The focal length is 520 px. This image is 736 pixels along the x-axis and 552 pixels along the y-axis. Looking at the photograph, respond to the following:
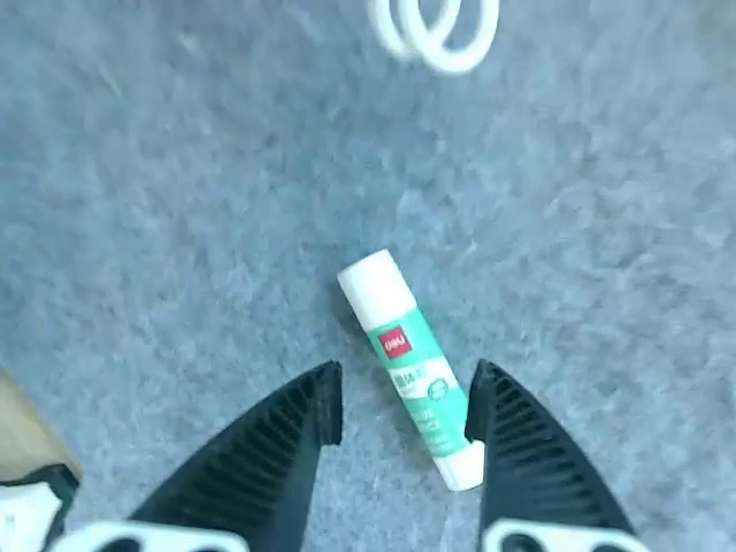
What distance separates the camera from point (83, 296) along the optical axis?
0.185 m

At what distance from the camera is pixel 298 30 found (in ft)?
0.625

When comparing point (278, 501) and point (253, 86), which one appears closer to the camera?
point (278, 501)

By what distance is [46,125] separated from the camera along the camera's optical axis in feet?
0.618

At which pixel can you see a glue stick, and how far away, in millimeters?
(408, 361), 167 millimeters

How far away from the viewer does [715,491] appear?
183mm

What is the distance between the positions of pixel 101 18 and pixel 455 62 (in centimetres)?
13.1

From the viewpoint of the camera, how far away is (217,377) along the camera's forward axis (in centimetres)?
18.3

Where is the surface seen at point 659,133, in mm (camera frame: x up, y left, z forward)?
(52, -101, 189)

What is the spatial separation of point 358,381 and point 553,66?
5.29 inches

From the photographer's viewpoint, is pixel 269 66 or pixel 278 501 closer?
pixel 278 501

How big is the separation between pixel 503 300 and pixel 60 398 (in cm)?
16.0

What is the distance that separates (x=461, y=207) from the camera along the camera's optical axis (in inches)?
7.34

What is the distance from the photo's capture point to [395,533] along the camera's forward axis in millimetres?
182

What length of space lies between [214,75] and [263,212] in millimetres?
53

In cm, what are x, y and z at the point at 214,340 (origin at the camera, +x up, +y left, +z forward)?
(-2.3, 5.9, 18.4)

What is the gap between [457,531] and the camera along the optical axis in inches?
7.17
